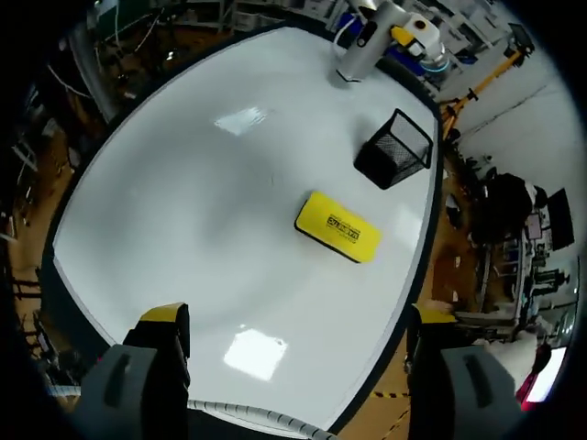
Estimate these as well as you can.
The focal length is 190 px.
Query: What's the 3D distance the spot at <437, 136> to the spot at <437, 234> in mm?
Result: 1345
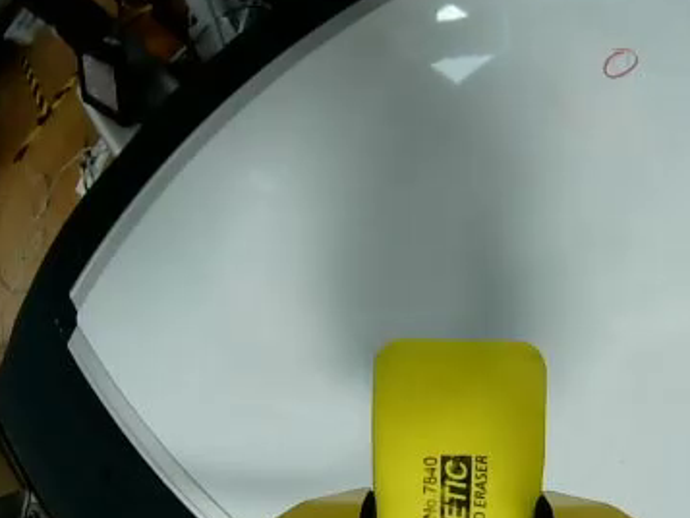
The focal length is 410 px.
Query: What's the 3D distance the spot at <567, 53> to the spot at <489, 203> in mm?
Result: 128
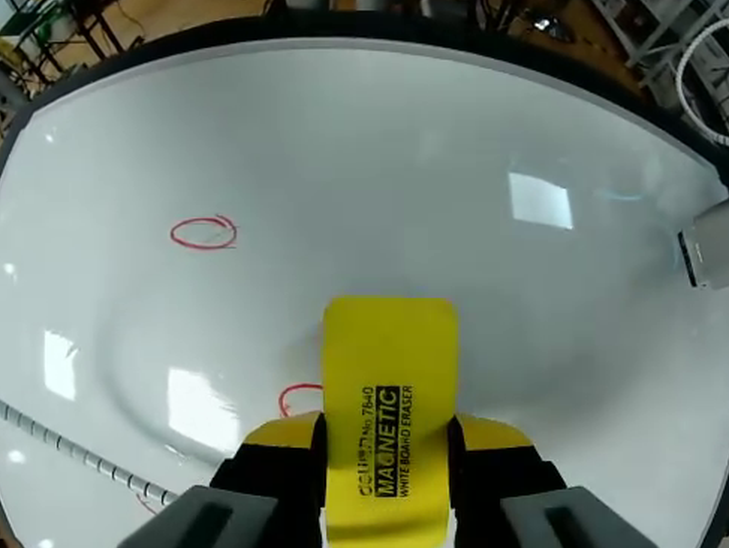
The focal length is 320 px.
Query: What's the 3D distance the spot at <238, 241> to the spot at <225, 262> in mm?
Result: 12
